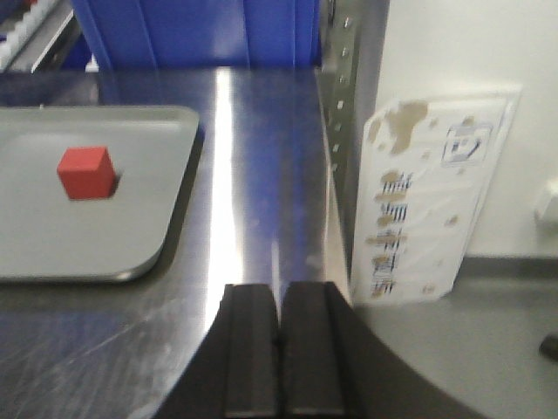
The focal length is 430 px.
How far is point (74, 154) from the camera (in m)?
0.39
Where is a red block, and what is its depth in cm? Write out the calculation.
Position in the image: (85, 171)
Opposite edges: (59, 174), (114, 171)
Size in pixels = sqrt((114 - 59)^2 + (174 - 171)^2) = 55 px
Actual size ≈ 4.8 cm
Distance from the camera = focal length * actual size / size in pixels = 430 * 4.8 / 55 = 37.5 cm
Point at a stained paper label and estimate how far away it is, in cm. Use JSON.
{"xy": [423, 201], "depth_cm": 95.6}
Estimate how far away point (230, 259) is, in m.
0.34
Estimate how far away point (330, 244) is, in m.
0.35
